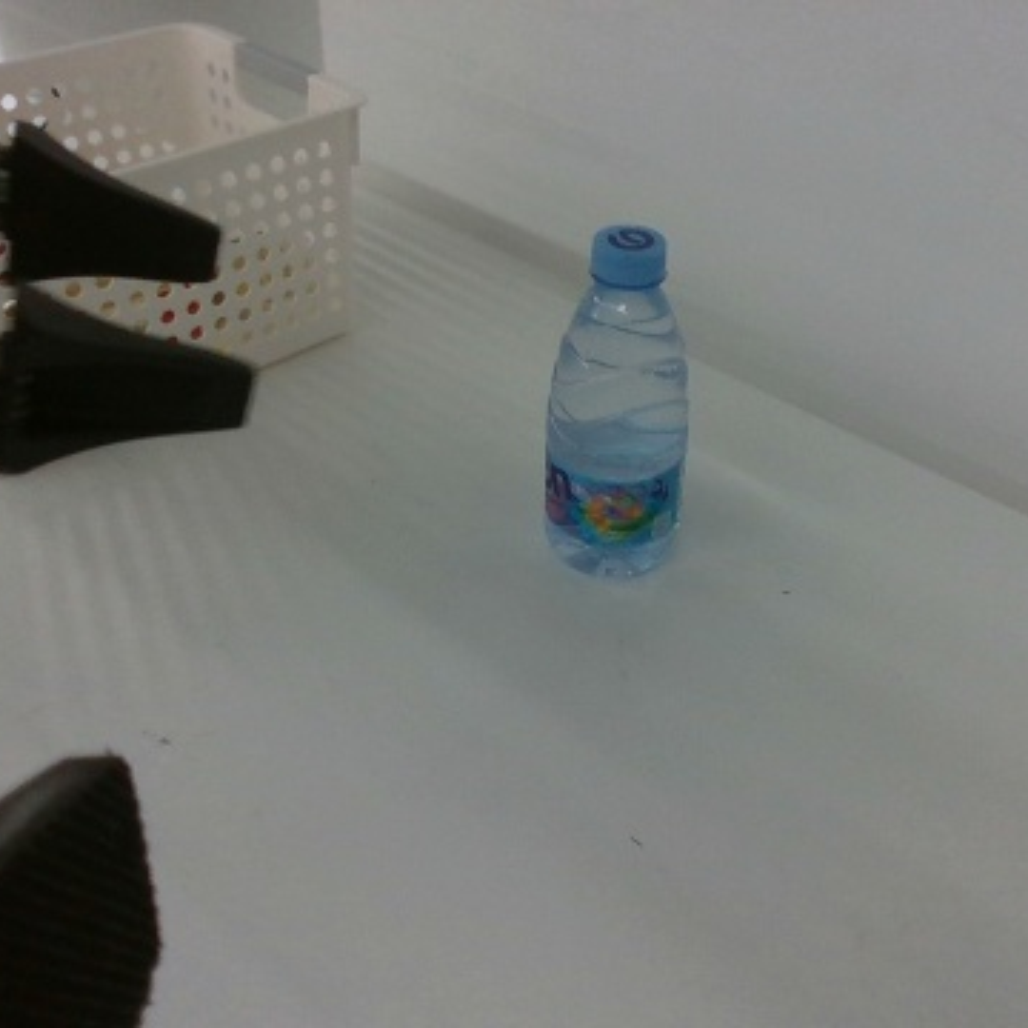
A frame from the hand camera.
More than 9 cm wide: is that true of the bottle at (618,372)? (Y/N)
N
